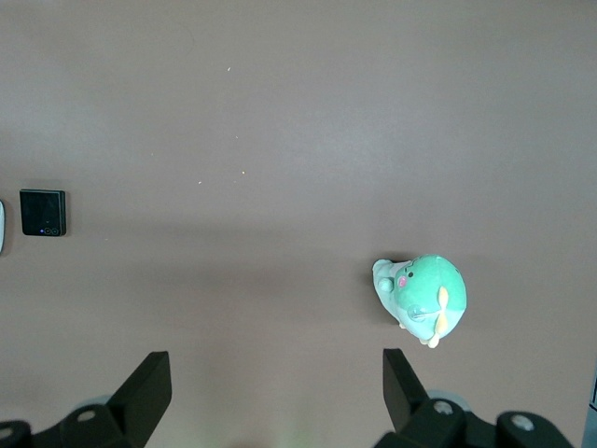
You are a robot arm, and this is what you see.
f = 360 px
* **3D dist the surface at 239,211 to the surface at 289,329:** 244 millimeters.
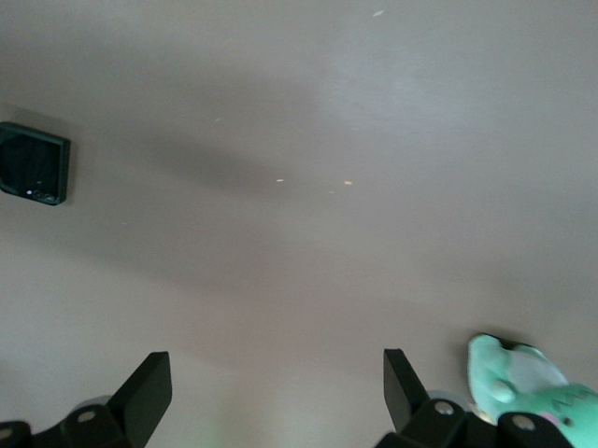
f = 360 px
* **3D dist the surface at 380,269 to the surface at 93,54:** 417 millimeters.
